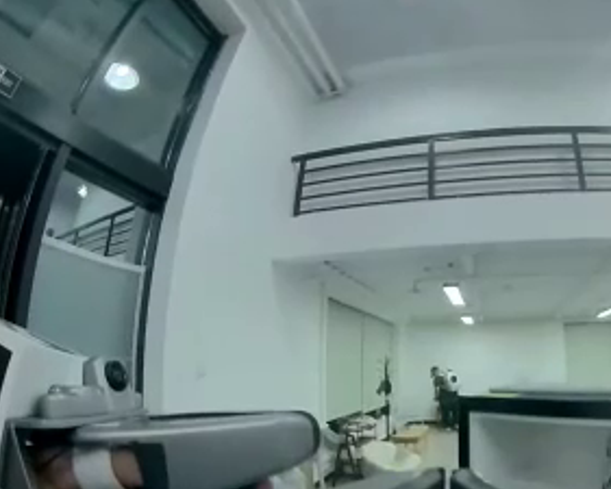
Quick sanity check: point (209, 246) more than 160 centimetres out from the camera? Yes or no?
yes
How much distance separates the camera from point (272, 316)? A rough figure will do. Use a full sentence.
Seen from the camera, point (272, 316) lies at a depth of 362 centimetres.
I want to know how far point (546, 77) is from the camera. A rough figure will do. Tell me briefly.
Along the camera's viewing axis, point (546, 77) is 311 centimetres out.
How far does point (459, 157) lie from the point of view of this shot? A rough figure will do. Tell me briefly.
The picture puts point (459, 157) at a depth of 322 centimetres.
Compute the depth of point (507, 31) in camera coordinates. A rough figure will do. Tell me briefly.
From the lens, point (507, 31) is about 320 centimetres away.
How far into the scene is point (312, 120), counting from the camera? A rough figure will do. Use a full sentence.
As far as I can tell, point (312, 120) is 454 centimetres from the camera.
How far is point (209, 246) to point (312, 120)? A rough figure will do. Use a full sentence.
A straight line from point (209, 246) to point (312, 120) would be 240 centimetres long.
